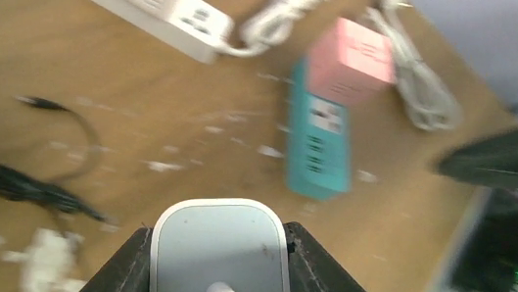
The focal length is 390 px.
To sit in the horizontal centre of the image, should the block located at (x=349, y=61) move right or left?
Left
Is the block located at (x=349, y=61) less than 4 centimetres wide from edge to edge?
No
